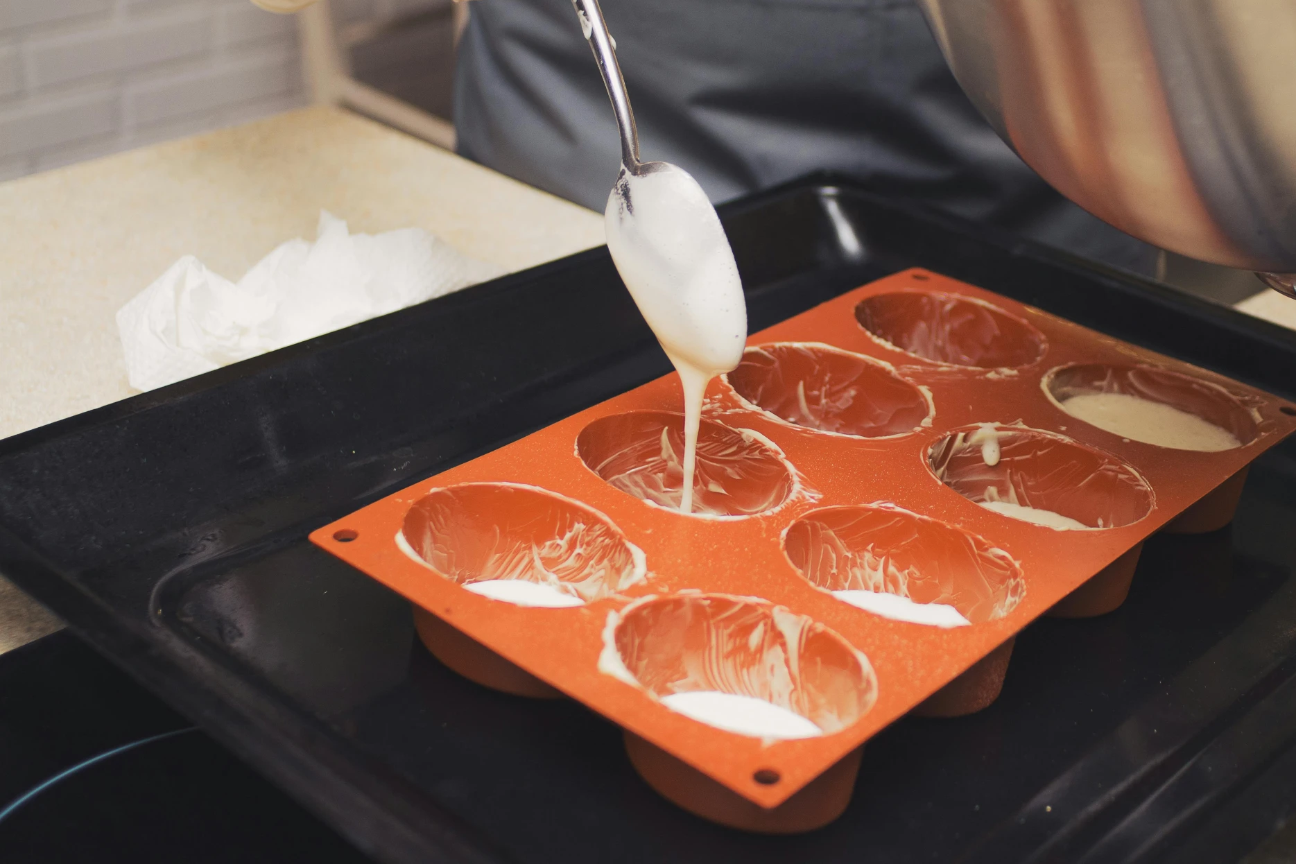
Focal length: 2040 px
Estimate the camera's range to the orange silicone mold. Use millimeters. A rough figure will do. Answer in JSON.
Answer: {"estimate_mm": 578}
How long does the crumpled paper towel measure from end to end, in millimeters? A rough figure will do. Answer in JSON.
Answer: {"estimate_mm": 128}
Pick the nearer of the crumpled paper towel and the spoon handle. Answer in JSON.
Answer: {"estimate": "spoon handle"}
